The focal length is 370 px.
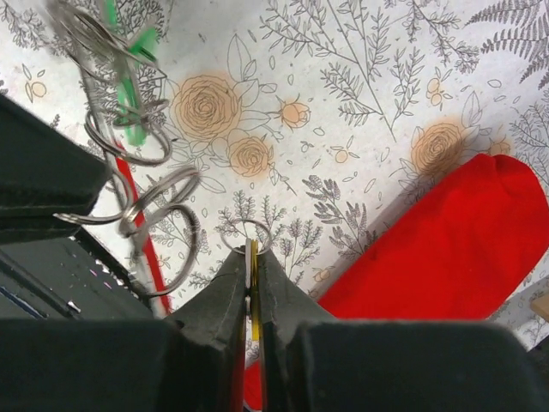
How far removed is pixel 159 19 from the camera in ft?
0.63

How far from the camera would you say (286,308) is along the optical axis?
0.276ft

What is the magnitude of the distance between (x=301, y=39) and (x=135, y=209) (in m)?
0.14

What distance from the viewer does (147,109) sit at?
21.1cm

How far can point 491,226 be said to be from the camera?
0.27 meters

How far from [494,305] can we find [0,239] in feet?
1.11

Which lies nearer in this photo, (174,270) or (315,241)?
(174,270)

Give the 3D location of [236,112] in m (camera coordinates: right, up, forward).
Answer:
(-0.024, 0.057, 0.226)

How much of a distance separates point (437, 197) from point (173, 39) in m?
0.20

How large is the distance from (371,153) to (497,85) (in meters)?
0.10

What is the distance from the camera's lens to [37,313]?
245 millimetres

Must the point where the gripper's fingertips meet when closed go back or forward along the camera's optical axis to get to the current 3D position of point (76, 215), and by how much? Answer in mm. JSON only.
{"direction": "back", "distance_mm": 79}

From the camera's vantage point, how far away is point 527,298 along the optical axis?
1.282 ft

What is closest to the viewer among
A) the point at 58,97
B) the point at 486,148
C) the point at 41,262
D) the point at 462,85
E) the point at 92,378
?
the point at 92,378

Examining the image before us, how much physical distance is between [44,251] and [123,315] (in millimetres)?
73

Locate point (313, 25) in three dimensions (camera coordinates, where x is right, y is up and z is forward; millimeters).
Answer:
(22, 105, 217)

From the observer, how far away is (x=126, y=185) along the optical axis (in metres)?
0.23

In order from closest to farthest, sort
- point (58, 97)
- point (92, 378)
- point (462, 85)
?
point (92, 378) < point (58, 97) < point (462, 85)

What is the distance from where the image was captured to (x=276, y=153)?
24.5 centimetres

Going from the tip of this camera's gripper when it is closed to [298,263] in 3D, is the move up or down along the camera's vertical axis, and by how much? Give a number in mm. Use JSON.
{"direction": "down", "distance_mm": 24}

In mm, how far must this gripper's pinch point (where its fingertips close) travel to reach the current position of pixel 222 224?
112

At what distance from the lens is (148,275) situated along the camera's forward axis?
258mm

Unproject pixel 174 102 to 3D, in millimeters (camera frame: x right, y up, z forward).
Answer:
(-58, 60, 214)

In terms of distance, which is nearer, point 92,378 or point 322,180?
point 92,378

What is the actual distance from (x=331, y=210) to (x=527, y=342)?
32.8 cm

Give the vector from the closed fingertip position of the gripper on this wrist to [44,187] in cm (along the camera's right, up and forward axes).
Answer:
(-3.1, 2.3, -8.7)

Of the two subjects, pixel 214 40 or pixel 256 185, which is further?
pixel 256 185
